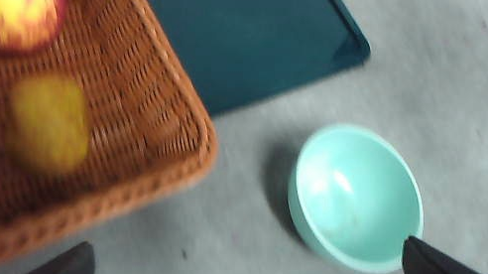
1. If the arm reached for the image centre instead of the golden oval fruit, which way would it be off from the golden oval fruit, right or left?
Right.
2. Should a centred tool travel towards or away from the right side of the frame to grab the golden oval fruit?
Away from.
